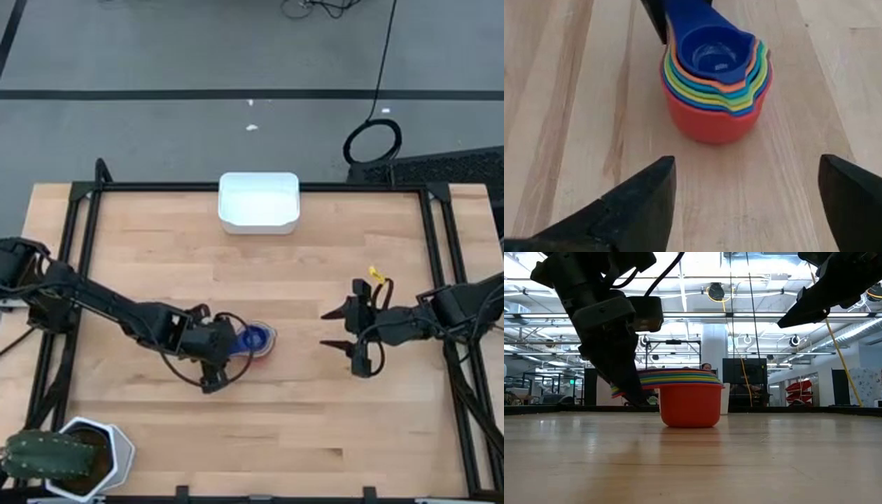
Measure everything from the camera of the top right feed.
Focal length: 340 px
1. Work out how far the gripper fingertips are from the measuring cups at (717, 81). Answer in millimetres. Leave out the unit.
135
